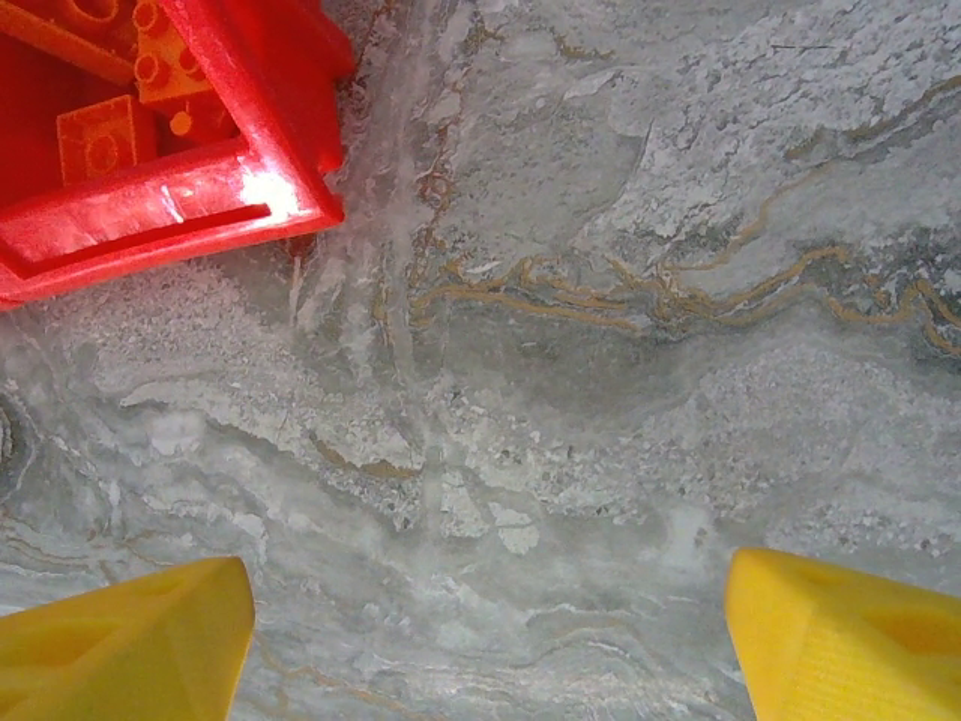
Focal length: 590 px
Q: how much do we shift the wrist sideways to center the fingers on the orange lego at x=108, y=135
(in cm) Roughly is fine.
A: Left: 12 cm.
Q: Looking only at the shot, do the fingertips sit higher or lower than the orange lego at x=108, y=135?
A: Lower.
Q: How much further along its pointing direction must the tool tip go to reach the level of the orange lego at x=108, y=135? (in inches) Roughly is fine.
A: 5 in.
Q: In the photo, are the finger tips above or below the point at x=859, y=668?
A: Above.
